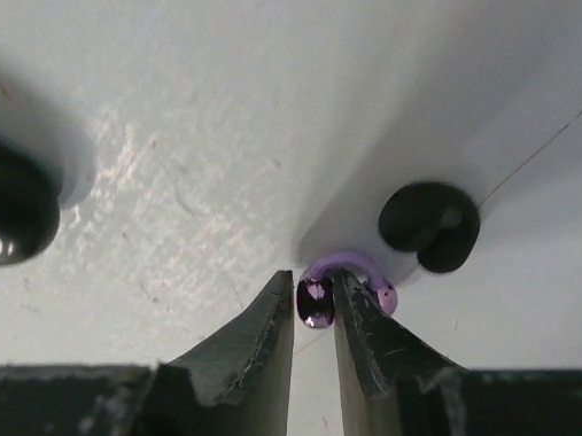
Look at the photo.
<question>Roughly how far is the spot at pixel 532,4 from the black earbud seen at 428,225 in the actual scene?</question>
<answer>5.2cm</answer>
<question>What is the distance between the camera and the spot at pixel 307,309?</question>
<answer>14.9cm</answer>
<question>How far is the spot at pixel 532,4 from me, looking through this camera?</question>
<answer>9.1cm</answer>
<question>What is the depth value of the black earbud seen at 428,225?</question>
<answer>11.8cm</answer>
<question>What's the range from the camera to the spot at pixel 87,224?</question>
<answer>15.9cm</answer>
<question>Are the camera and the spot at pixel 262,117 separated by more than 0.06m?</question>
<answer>yes</answer>
